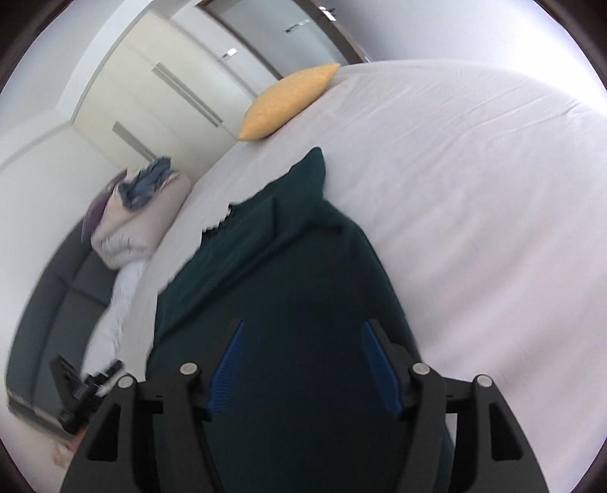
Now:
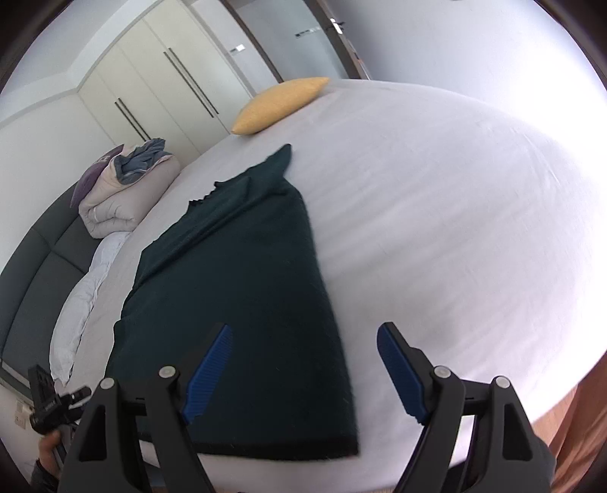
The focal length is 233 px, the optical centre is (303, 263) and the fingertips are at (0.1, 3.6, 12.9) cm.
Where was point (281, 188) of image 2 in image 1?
[329, 221]
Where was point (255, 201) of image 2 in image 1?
[288, 238]
